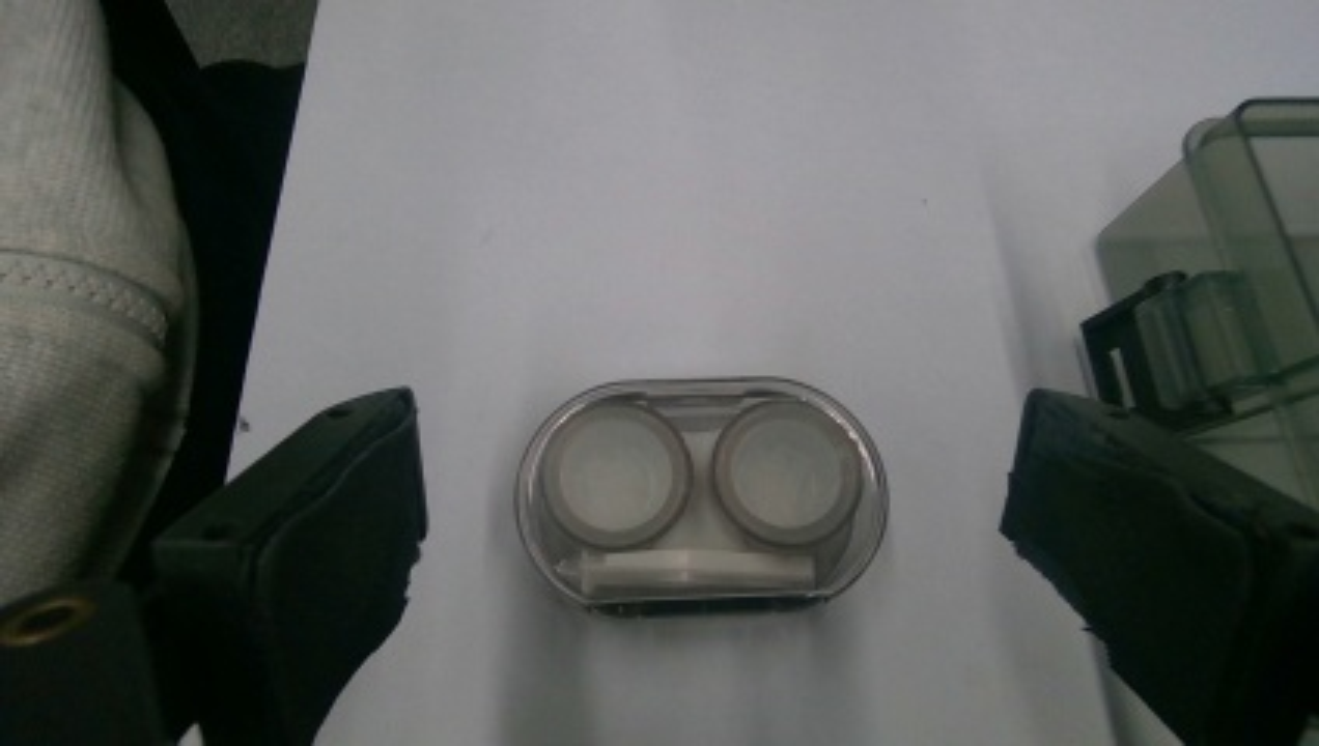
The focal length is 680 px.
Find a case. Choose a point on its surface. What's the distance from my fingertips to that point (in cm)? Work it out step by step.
Where the fingertips would meet: at (711, 412), depth ≈ 11.2 cm
Case: at (701, 495), depth ≈ 11.9 cm
Forward = object depth − fingertip depth = 11.9 − 11.2 = 0.7 cm
Right of the fingertips ≈ -0.1 cm
Down from the fingertips ≈ 1.5 cm
Straight-line distance = √(forward² + right² + down²) = √(0.7² + (-0.1)² + 1.5²) = 1.7 cm
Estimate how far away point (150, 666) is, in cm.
5.4
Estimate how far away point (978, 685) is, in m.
0.123
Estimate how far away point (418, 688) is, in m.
0.122
